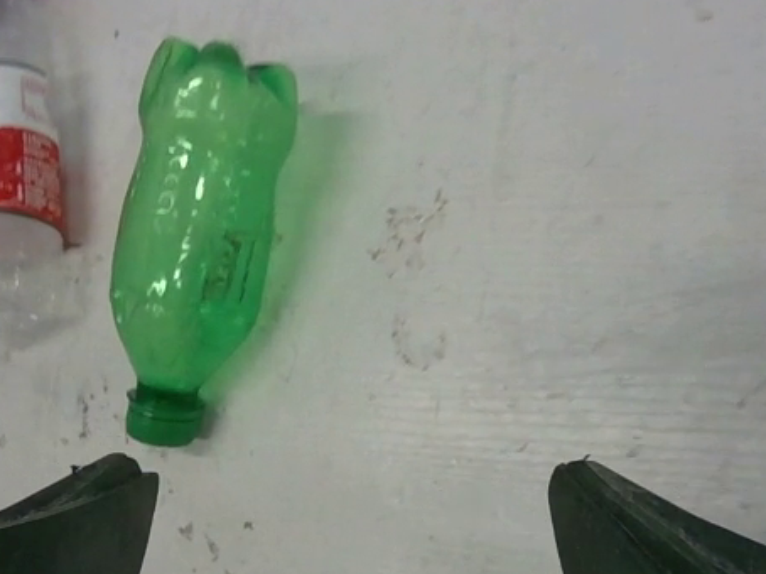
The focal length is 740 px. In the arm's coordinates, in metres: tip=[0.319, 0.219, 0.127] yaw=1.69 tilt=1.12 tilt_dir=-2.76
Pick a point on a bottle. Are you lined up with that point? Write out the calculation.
Bottle: at (218, 105)
Where the gripper would land, going straight down: (520, 491)
Offset right in the picture ≈ -0.089 m
Offset up in the picture ≈ 0.140 m
Picture right, in the arm's axes = (cos(yaw), sin(yaw)) = (cos(1.69), sin(1.69)) = (-0.119, 0.993)
Picture up, in the arm's axes = (-sin(yaw), cos(yaw)) = (-0.993, -0.119)
Move = offset right · picture right + offset up · picture up = -0.089 · (-0.119, 0.993) + 0.140 · (-0.993, -0.119) = (-0.128, -0.105) m
New position = tip + move = (0.319, 0.219) + (-0.128, -0.105) = (0.191, 0.114) m
Length of the move = √((-0.128)² + (-0.105)²) = 0.166 m
Lined up (within 0.02 m)? 0.166 ≥ 0.02, so no
